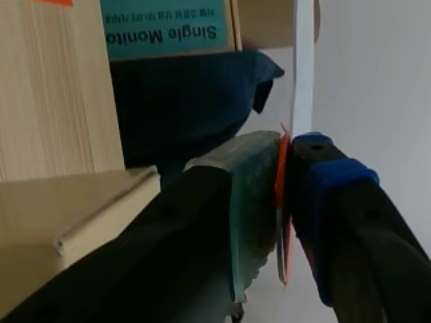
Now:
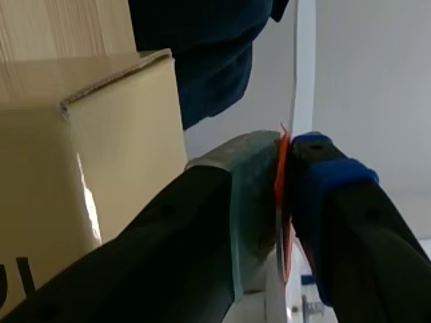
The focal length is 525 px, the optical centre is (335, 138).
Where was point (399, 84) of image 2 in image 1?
[382, 163]
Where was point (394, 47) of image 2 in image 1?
[375, 128]
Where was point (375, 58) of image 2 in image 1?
[357, 139]
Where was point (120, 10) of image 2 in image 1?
[108, 112]
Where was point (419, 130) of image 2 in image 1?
[404, 207]
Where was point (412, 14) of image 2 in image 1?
[391, 96]
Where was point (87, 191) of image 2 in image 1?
hidden
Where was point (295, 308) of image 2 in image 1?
out of view
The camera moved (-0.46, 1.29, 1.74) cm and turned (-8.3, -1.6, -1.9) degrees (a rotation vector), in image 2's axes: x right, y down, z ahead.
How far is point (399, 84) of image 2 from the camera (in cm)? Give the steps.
Same point in image 1: (382, 163)
Lens distortion: small
Corrected for the turn = (382, 163) rotated by (8.3, 1.6, 1.9) degrees = (397, 89)
Parallax in y = 89 − 84 = 5 px, too small to triangulate
Estimated depth ≈ 171.9 cm
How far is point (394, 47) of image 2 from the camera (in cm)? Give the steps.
Same point in image 1: (375, 128)
Lens distortion: small
Corrected for the turn = (375, 128) rotated by (8.3, 1.6, 1.9) degrees = (392, 53)
Parallax in y = 53 − 47 = 6 px, too small to triangulate
Estimated depth ≈ 153.5 cm
